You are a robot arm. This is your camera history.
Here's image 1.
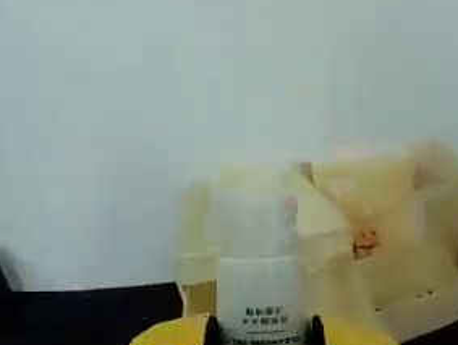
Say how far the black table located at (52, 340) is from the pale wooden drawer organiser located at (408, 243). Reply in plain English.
Straight line: 0.451 m.
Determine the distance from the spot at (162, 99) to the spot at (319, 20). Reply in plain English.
roughly 0.224 m
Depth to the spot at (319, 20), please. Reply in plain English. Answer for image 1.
Somewhere near 0.396 m.
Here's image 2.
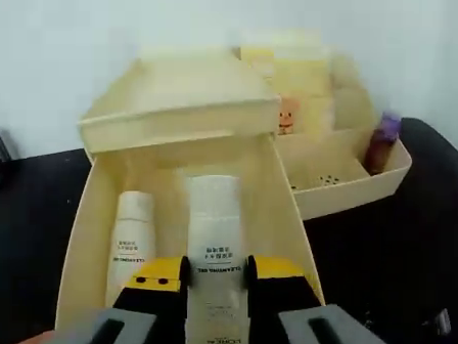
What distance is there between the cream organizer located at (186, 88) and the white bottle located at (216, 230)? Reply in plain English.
~0.102 m
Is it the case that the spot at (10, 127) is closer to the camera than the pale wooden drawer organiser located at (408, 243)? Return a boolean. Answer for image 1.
false
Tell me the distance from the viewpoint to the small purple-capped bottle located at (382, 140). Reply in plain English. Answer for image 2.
The small purple-capped bottle located at (382, 140) sits about 0.215 m away.
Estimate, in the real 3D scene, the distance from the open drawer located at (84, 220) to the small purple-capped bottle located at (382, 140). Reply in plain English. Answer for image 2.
Best guess: 0.303 m.
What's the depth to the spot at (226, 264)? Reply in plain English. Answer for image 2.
Looks like 0.103 m.
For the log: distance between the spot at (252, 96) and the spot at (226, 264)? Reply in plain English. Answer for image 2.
Approximately 0.097 m.
